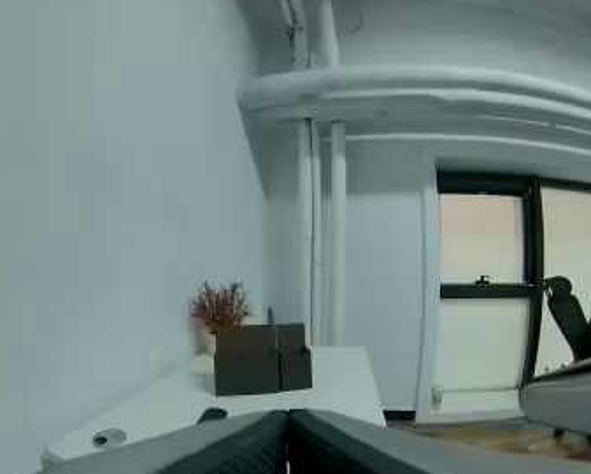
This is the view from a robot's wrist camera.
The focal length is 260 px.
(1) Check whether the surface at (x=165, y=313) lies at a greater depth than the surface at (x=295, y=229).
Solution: No.
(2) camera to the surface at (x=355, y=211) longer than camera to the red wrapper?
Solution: Can't see any red wrapper.
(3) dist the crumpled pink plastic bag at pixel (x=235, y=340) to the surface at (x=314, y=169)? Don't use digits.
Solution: No crumpled pink plastic bag visible.
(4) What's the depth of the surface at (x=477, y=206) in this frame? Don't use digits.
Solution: Six feet.
